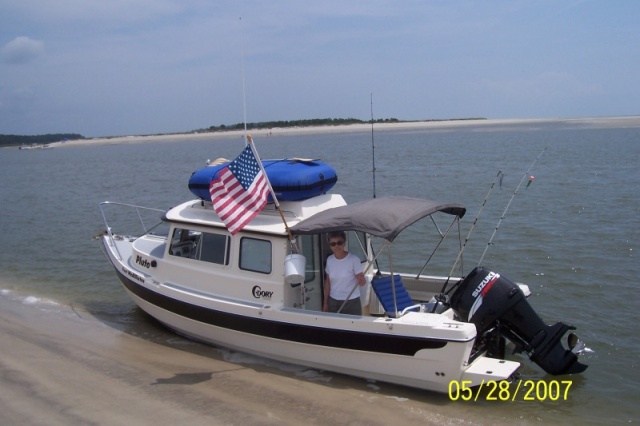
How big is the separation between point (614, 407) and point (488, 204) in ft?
41.0

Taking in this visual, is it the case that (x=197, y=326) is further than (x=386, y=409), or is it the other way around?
(x=197, y=326)

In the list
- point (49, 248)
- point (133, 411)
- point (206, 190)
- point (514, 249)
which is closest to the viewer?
point (133, 411)

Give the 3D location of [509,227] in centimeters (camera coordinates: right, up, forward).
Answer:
(490, -37, 1581)

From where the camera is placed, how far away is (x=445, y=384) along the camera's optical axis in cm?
668

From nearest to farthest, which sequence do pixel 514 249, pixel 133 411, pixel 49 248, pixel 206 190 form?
pixel 133 411 → pixel 206 190 → pixel 514 249 → pixel 49 248

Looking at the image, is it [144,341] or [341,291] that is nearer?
[341,291]

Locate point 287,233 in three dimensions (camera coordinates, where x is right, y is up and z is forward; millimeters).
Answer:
(-390, -246, 7336)

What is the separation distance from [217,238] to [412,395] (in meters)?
3.24

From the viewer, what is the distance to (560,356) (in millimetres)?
6891

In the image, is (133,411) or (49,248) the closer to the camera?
(133,411)

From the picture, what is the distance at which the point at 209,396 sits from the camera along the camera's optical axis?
707 centimetres

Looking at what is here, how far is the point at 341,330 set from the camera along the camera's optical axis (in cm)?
704

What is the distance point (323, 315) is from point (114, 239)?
5940 mm

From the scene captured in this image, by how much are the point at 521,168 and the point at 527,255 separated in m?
16.4

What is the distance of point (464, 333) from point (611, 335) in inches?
151

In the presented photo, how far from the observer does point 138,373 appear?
7.88 metres

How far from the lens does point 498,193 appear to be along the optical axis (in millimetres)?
21281

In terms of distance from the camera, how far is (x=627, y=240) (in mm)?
13914

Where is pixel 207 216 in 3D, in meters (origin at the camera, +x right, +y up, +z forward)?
(-1.56, -0.05, 8.48)

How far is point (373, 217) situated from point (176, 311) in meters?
3.47

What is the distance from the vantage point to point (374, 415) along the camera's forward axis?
6.53 meters

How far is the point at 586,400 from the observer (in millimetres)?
7188
